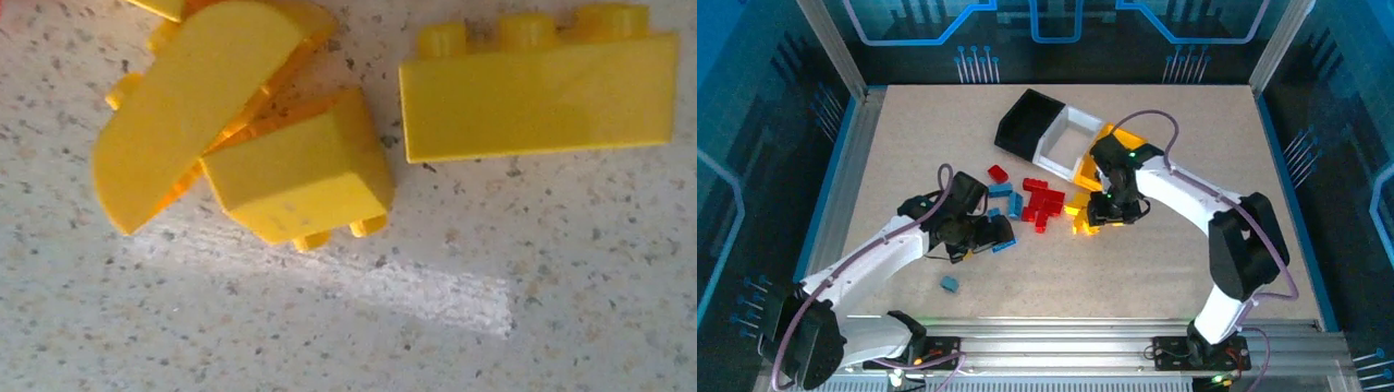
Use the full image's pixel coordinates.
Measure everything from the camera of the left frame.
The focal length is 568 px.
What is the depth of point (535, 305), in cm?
15.3
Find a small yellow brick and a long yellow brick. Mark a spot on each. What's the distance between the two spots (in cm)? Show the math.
Small yellow brick: pixel (300, 174), depth ≈ 11.7 cm
Long yellow brick: pixel (538, 94), depth ≈ 10.2 cm
Gap across the image ≈ 4.6 cm
Depth gap = 11.7 - 10.2 = 1.5 cm
Total distance = √(gap across the image² + depth gap²) = √(4.6² + 1.5²) = 4.8 cm
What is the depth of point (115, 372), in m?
0.19
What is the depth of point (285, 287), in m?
0.17
